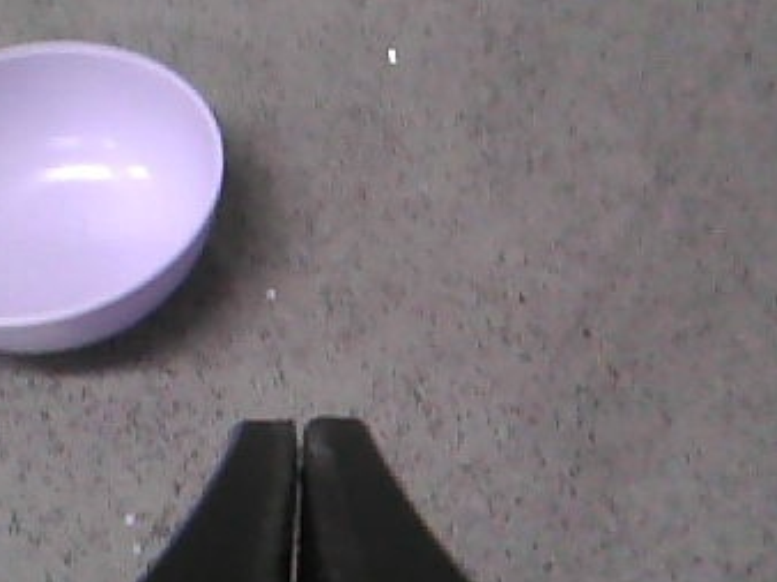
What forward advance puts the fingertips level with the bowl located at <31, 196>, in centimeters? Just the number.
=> 33.0
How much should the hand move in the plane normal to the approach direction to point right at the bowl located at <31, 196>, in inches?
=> left: 4.1; down: 3.4
